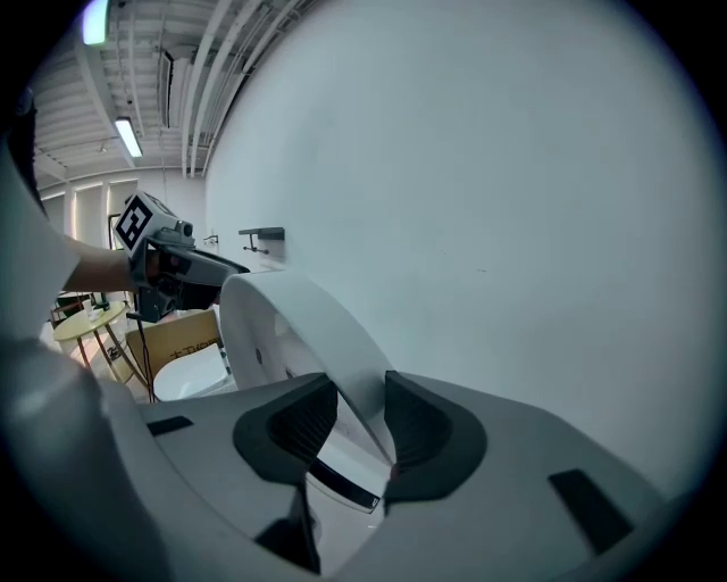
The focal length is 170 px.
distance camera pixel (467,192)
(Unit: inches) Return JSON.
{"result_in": 9.1}
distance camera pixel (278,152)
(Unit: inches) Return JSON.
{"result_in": 21.4}
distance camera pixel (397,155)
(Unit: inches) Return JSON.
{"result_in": 11.3}
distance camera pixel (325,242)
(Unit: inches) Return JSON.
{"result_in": 18.2}
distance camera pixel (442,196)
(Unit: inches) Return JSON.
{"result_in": 10.2}
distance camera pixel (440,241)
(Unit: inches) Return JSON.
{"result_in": 11.0}
